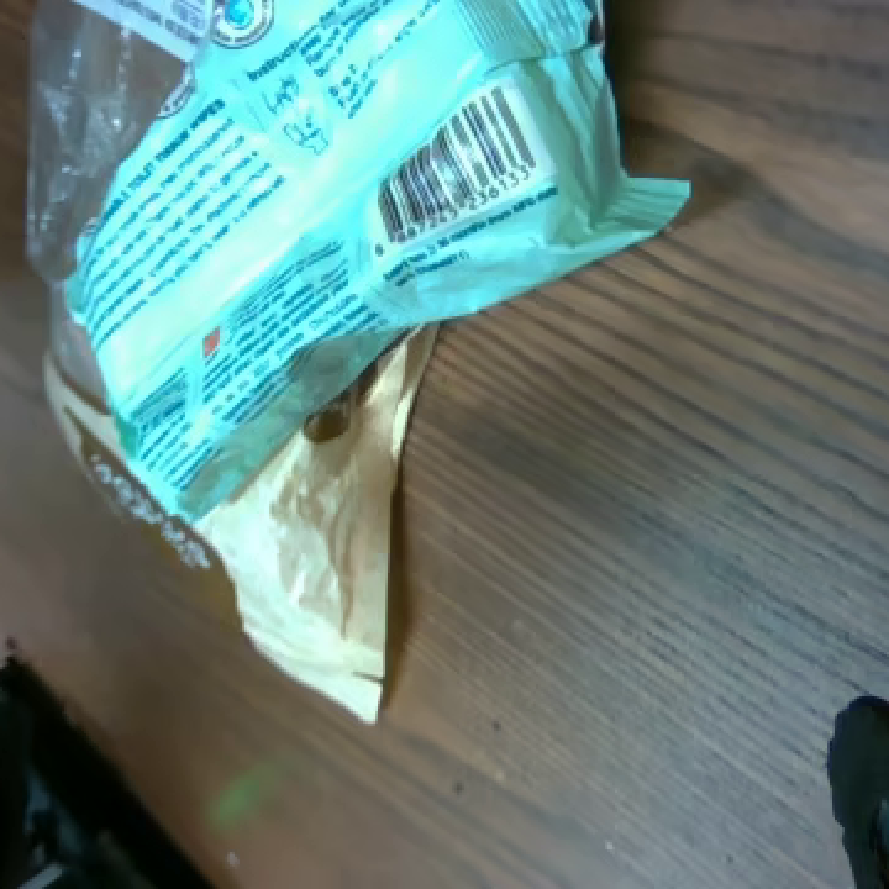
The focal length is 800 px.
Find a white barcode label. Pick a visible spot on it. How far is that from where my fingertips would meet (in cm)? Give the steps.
Where the fingertips would meet: pixel (447, 734), depth ≈ 9.5 cm
White barcode label: pixel (482, 161), depth ≈ 11.3 cm
Ahead = object depth - fingertip depth = 11.3 - 9.5 = 1.8 cm
Right of the fingertips ≈ 0.5 cm
Down from the fingertips ≈ -7.4 cm
Distance = √(ahead² + right² + down²) = √(1.8² + 0.5² + (-7.4)²) = 7.6 cm
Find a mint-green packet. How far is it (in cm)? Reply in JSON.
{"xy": [376, 181], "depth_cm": 12.5}
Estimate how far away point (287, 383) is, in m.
0.14
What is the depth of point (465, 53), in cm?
11.4
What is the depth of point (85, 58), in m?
0.17
